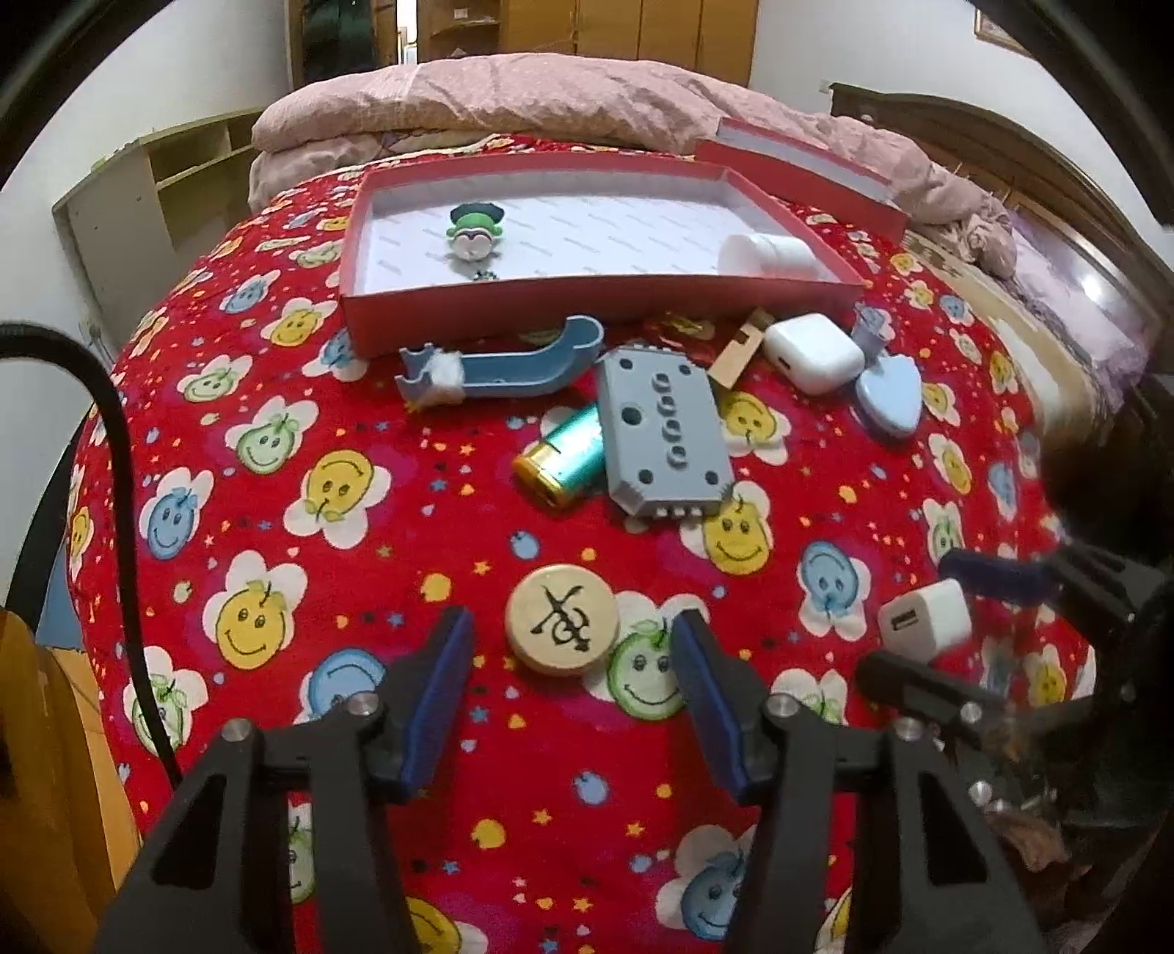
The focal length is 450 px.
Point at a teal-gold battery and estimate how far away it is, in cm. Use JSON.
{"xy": [566, 463], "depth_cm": 14.3}
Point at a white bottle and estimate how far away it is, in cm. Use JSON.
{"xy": [767, 255], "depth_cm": 18.4}
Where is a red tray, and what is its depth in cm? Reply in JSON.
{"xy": [588, 294], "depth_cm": 16.8}
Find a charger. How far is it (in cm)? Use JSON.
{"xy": [927, 618], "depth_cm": 11.0}
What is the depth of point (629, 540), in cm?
14.0
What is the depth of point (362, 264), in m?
0.194
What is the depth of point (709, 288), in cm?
18.0
